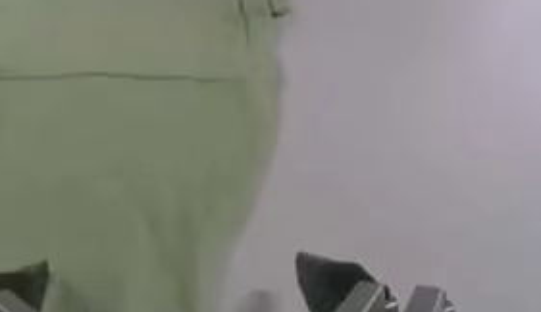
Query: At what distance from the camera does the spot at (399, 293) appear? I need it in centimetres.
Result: ~25.9 cm
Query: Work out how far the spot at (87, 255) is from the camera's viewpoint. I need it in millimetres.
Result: ~237 mm
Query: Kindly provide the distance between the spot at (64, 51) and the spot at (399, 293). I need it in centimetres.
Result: ~21.4 cm
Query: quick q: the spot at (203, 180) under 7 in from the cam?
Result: nope
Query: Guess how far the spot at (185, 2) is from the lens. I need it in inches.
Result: ~16.1 in
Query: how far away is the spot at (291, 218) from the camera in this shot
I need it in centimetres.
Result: ~27.8 cm
